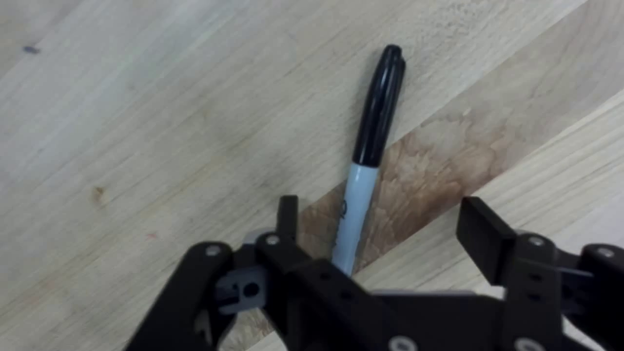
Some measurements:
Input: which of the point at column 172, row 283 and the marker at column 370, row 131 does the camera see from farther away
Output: The marker at column 370, row 131 is more distant.
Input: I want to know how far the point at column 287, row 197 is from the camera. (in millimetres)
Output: Its depth is about 155 mm.
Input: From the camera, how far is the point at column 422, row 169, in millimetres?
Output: 166 mm from the camera.
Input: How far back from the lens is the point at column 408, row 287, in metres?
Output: It's about 0.181 m away.
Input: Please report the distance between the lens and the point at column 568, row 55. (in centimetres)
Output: Its depth is about 15.5 cm.
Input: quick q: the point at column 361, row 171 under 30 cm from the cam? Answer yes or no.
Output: yes
